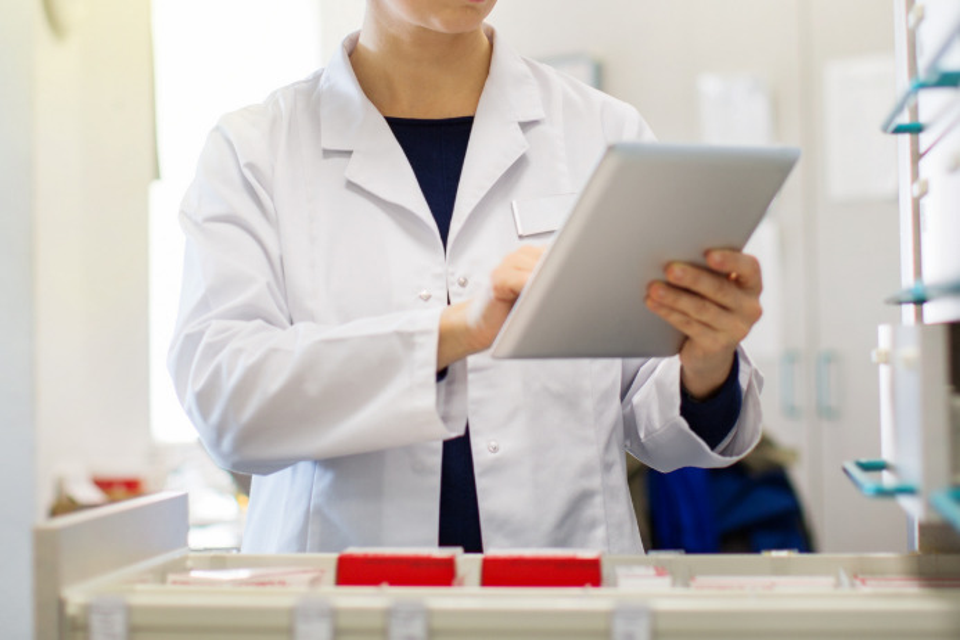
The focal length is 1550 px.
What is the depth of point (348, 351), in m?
1.435
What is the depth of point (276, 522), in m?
1.600
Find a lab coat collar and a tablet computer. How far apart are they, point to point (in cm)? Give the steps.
Lab coat collar: pixel (388, 155), depth ~ 162.5 cm
Tablet computer: pixel (639, 245), depth ~ 123.8 cm
Difference in the image plane ~ 25.0 cm
Depth difference = 162.5 - 123.8 = 38.7 cm
Straight-line distance = sqrt(difference in the image plane**2 + depth difference**2) = sqrt(25.0**2 + 38.7**2) = 46.1 cm
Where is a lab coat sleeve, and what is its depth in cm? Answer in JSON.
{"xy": [281, 358], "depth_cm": 144.8}
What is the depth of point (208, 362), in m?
1.494
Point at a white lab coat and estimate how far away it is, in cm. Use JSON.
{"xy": [373, 312], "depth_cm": 158.6}
